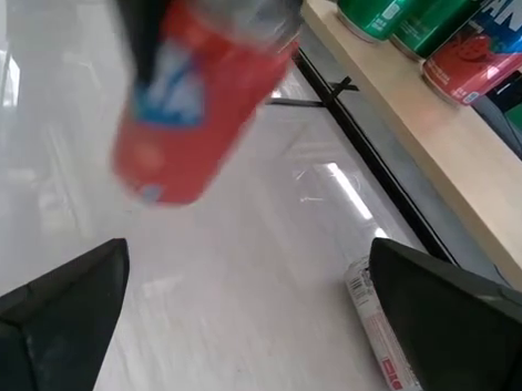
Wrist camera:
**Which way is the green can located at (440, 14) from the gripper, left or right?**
Right

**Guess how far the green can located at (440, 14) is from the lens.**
37.0 centimeters

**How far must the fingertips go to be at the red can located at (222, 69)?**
7.4 centimeters

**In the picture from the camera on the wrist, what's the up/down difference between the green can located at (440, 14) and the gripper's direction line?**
Up 10.3 centimeters

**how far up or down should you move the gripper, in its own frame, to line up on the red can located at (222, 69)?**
Up 5.3 centimeters

